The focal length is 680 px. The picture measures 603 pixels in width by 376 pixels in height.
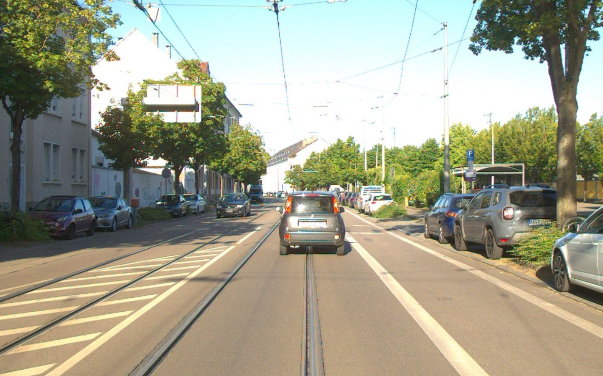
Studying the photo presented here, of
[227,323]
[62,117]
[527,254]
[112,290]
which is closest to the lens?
[227,323]

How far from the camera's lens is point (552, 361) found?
243 inches

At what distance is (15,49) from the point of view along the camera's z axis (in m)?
23.6

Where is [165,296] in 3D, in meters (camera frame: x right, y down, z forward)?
(-1.98, 1.52, 10.10)

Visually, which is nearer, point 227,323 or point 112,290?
point 227,323

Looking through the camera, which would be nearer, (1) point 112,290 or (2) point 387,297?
(2) point 387,297

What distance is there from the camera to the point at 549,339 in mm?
7136

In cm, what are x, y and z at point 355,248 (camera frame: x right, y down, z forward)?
(151, 160, 1903)

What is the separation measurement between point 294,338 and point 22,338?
9.62 ft

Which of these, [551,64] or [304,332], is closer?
[304,332]

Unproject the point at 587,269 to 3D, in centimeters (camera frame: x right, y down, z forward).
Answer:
(409, 111, 966)

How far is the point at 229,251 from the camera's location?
17808mm

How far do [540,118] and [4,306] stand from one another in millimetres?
73090

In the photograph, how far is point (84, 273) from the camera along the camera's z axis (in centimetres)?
1326

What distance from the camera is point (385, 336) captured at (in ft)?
24.0

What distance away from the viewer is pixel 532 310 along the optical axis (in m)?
8.93

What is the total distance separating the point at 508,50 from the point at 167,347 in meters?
12.6

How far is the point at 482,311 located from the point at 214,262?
7.48 meters

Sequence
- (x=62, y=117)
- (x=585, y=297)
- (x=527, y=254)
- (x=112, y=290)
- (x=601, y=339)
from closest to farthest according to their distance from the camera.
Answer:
(x=601, y=339)
(x=585, y=297)
(x=112, y=290)
(x=527, y=254)
(x=62, y=117)

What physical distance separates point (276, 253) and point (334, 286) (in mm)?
5940

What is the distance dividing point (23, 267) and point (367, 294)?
26.6 ft

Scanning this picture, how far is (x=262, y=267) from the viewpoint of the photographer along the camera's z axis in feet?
46.0

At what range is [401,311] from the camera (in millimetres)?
8860
